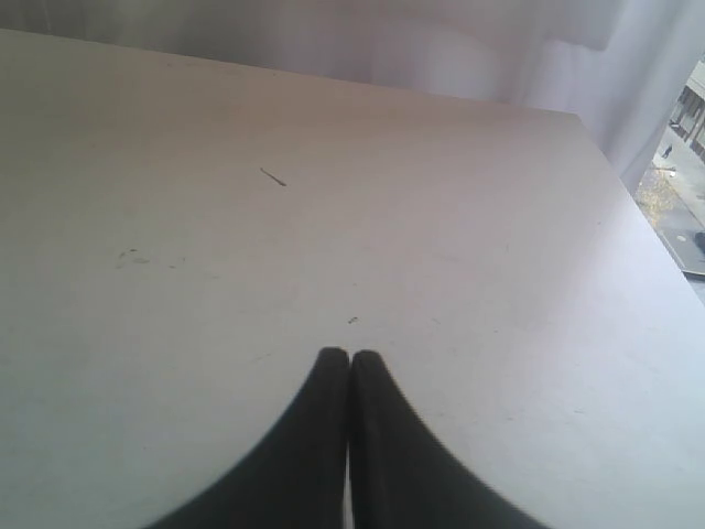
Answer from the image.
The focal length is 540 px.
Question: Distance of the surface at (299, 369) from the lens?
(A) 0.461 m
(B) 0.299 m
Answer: (B) 0.299 m

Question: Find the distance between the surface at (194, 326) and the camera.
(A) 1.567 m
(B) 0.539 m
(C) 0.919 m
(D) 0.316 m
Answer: (D) 0.316 m

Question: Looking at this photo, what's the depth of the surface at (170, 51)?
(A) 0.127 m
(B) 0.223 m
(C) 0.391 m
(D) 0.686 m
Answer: (D) 0.686 m

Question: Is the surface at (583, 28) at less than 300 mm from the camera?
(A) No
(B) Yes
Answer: (A) No

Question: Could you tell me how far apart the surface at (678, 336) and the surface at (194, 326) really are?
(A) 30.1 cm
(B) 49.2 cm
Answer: (A) 30.1 cm

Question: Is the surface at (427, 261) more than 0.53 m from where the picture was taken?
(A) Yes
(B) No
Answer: (B) No

